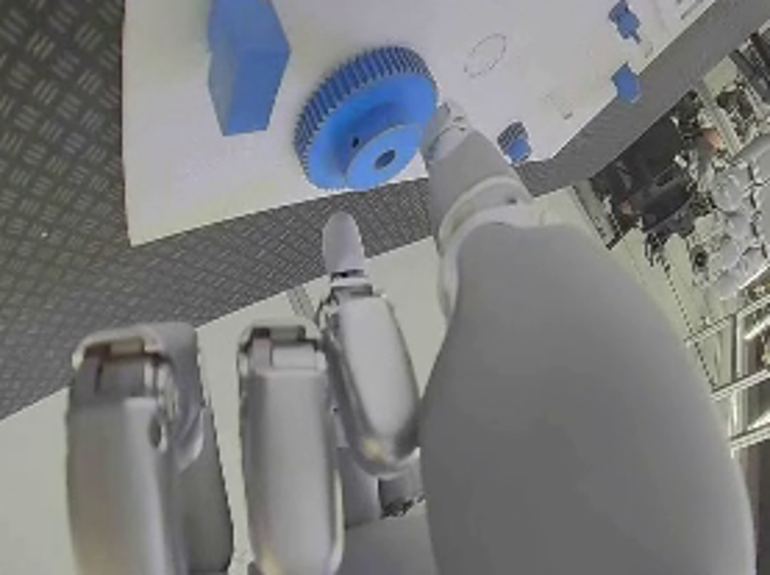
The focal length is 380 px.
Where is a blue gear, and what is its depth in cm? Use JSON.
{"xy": [368, 118], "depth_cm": 13.3}
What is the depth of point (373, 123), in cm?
13.3
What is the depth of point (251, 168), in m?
0.142
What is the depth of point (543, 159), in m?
0.413
